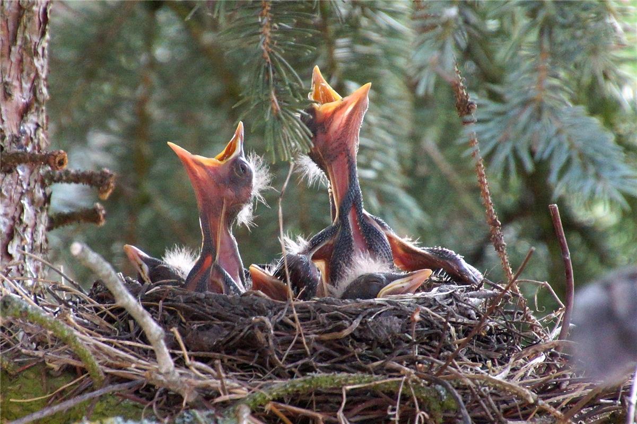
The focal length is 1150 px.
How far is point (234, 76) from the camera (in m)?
0.74
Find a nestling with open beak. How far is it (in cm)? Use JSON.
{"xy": [348, 200], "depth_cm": 52.0}
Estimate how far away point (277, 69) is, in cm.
48.4
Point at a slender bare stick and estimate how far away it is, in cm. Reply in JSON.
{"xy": [486, 195], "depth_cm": 47.7}
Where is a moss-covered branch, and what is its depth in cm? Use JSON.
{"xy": [336, 385], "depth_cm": 41.1}
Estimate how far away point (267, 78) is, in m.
0.48
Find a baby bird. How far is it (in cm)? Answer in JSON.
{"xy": [219, 214], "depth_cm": 51.7}
